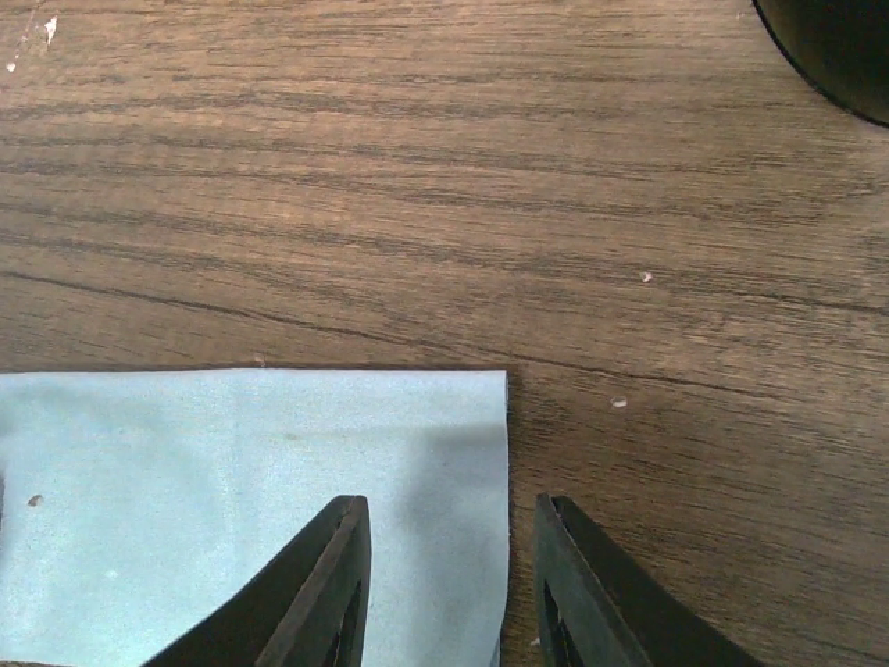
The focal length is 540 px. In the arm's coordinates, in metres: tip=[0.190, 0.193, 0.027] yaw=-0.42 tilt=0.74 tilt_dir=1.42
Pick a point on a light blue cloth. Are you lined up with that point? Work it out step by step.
Light blue cloth: pixel (156, 485)
Going straight down, the gripper lands at: (469, 522)
Gap right in the image ≈ -0.076 m
Gap up in the image ≈ 0.006 m
Image right, in the arm's axes = (cos(yaw), sin(yaw)) = (cos(-0.42), sin(-0.42)) = (0.913, -0.408)
Image up, in the arm's axes = (-sin(yaw), cos(yaw)) = (0.408, 0.913)
Move = gap right × image right + gap up × image up = -0.076 × (0.913, -0.408) + 0.006 × (0.408, 0.913) = (-0.067, 0.036) m
New position = tip + move = (0.190, 0.193) + (-0.067, 0.036) = (0.123, 0.229) m
Distance to move = √((-0.067)² + 0.036²) = 0.076 m
Lined up (within 0.02 m)? 0.076 ≥ 0.02, so no
